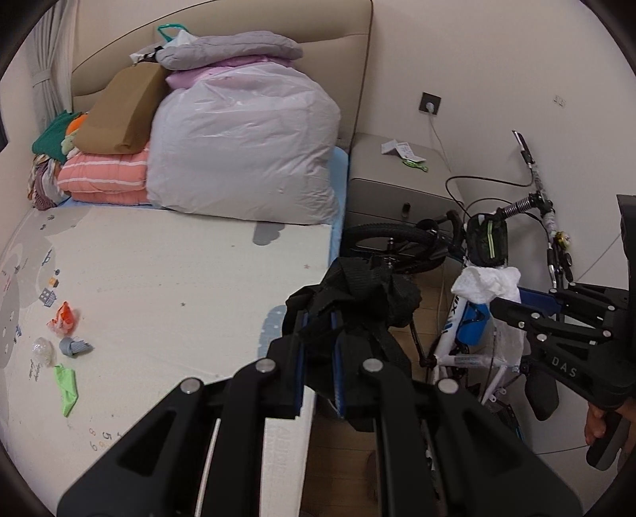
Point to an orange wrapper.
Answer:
[63,318]

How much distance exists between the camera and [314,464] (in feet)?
2.031

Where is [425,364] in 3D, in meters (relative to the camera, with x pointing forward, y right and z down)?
(0.607, 0.305, 0.305)

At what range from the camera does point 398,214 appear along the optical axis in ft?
2.801

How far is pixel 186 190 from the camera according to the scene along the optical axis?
0.500 metres

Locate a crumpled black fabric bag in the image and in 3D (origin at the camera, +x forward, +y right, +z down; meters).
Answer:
(357, 294), at (0.141, 0.022, 0.021)

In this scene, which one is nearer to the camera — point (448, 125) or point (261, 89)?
point (261, 89)

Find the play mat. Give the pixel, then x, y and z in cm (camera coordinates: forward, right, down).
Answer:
(159,278), at (46.7, -36.3, 4.7)

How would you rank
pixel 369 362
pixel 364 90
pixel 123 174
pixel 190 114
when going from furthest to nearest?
pixel 364 90, pixel 123 174, pixel 190 114, pixel 369 362

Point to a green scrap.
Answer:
(67, 383)

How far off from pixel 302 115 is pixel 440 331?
0.979 m

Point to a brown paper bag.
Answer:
[119, 115]

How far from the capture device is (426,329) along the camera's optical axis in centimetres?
95.5

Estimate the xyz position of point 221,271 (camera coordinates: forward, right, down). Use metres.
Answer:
(0.494, -0.211, 0.028)

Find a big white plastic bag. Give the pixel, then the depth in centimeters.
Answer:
(243, 146), 44.3 centimeters

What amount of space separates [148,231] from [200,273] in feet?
0.793

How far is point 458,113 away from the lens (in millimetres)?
805

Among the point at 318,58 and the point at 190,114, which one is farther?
the point at 318,58

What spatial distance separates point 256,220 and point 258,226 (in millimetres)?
16

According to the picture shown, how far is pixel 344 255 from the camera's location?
99.7 cm

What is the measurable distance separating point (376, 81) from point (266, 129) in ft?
2.227

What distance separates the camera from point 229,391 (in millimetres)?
63

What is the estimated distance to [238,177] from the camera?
1.571ft
